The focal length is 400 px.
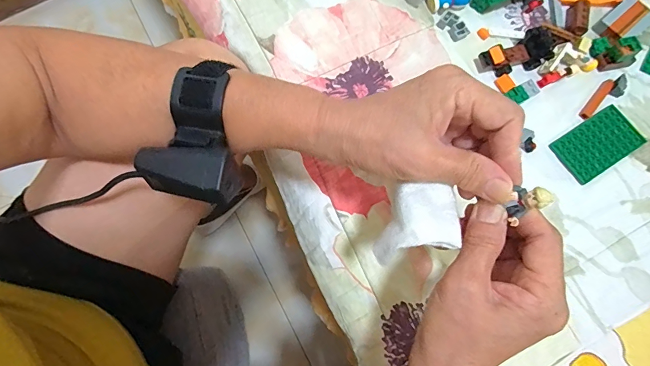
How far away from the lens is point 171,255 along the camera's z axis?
44.9 cm

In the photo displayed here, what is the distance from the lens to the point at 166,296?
517 mm

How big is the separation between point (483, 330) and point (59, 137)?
0.31 metres

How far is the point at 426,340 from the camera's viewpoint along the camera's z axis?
237mm

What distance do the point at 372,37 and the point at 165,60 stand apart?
21.6cm

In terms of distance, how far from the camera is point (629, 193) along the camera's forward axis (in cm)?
37.4

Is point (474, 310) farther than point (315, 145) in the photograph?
No

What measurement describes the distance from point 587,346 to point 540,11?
0.33m

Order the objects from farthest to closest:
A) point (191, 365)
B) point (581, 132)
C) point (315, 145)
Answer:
1. point (191, 365)
2. point (581, 132)
3. point (315, 145)

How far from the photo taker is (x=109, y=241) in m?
0.38

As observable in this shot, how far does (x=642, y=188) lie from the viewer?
376 mm

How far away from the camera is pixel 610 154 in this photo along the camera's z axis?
1.246ft

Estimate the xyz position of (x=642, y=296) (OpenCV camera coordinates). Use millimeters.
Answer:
(280, 100, 354)

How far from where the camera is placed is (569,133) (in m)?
0.39

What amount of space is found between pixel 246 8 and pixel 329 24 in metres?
0.09

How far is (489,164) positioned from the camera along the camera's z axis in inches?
9.47

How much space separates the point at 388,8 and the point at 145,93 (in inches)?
10.59

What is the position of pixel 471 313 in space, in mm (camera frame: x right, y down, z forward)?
(83, 75, 227)

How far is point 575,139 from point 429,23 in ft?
0.60

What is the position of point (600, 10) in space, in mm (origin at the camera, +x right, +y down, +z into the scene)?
(286, -179, 420)

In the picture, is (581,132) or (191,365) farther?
(191,365)

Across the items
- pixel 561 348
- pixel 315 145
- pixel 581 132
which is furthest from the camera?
pixel 581 132

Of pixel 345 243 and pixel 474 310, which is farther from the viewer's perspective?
pixel 345 243
